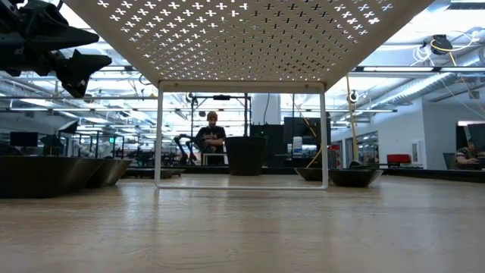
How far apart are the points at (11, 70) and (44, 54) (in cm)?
5.5
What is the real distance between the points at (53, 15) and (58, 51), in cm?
5.5
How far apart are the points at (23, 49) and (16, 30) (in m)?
0.03
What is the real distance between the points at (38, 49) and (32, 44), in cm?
1.0
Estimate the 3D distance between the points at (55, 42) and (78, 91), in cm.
11.2
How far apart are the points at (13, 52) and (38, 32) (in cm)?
5.3
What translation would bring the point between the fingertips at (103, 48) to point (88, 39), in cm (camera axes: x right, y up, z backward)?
-0.5, 0.4, 2.8
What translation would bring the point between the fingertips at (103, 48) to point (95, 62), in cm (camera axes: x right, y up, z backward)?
-2.4, -1.5, -1.9
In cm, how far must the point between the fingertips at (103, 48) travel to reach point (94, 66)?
3.5
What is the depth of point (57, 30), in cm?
33.4
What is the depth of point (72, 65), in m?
0.39
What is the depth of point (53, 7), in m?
0.38
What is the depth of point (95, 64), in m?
0.39
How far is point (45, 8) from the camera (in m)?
0.37
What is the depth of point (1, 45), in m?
0.34
